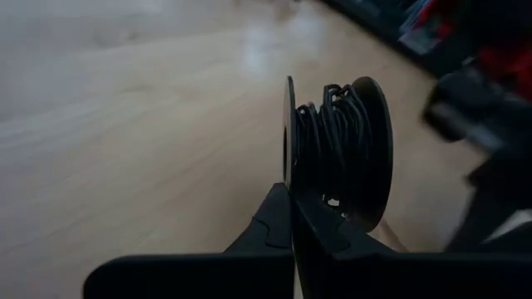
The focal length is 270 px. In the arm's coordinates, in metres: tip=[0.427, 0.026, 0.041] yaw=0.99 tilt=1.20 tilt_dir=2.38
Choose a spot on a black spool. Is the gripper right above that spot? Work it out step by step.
Black spool: at (338, 142)
Spot straight below the gripper: (255, 241)
Error right in the picture ~ 0.010 m
Error up in the picture ~ 0.017 m
Picture right, in the arm's axes = (cos(yaw), sin(yaw)) = (cos(0.99), sin(0.99)) = (0.549, 0.836)
Picture up, in the arm's axes = (-sin(yaw), cos(yaw)) = (-0.836, 0.549)
Move = error right * picture right + error up * picture up = 0.010 * (0.549, 0.836) + 0.017 * (-0.836, 0.549) = (-0.009, 0.018) m
Target = tip + move = (0.427, 0.026) + (-0.009, 0.018) = (0.418, 0.044) m
Length of the move = sqrt((-0.009)**2 + 0.018**2) = 0.02012 m
Lined up (within 0.02 m)? 0.02012 >= 0.02, so no
